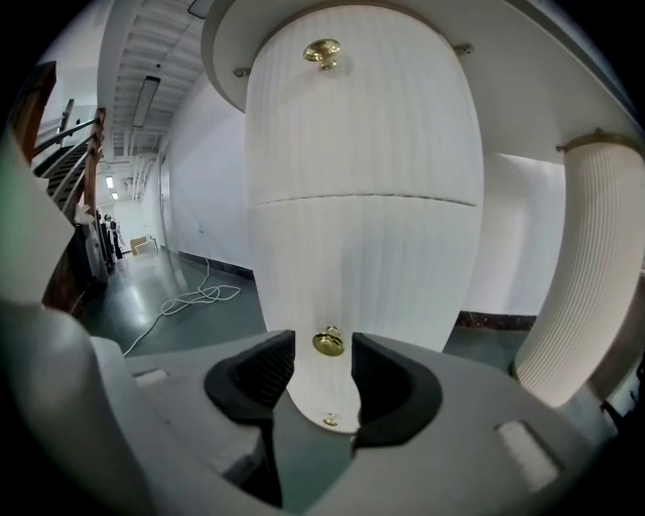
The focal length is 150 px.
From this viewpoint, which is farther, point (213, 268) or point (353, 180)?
point (213, 268)

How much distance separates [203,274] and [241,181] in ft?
3.09

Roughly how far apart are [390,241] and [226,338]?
75.2 cm

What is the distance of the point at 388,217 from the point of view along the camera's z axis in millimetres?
102

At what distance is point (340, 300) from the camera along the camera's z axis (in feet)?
0.39

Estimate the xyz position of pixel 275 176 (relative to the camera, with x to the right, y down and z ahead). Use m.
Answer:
(-0.042, -0.073, 0.123)

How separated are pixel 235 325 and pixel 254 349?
737 mm

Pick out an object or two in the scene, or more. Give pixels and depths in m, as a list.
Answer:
- shut drawer (365, 271): 0.110 m
- pedestal (363, 122): 0.078 m

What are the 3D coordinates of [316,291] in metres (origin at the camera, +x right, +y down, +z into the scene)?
(-0.005, 0.027, 0.122)

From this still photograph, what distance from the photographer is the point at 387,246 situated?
10.5 centimetres

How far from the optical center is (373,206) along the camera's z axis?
0.333ft

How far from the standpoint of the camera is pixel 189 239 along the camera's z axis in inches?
60.85

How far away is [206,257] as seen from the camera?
1400mm

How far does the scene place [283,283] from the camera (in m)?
0.13

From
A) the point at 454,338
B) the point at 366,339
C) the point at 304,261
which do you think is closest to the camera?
the point at 366,339

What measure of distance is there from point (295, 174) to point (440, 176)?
10.4 centimetres

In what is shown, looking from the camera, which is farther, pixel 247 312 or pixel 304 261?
pixel 247 312

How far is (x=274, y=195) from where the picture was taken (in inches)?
4.91
